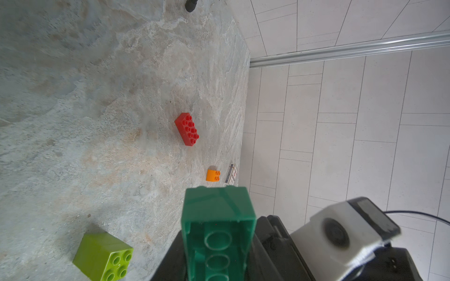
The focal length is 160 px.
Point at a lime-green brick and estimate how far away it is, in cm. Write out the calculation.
Location: (103, 255)
Edge pixels: (78, 248), (127, 268)
Span in the image = √((127 − 78)² + (268 − 248)²) = 53 px
Physical span ≈ 6.3 cm
Depth = focal length × physical span ÷ span in the image = 160 × 6.3 ÷ 53 = 19.0 cm
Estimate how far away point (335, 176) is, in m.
0.628
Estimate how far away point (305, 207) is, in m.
0.679
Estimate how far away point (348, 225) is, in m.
0.129
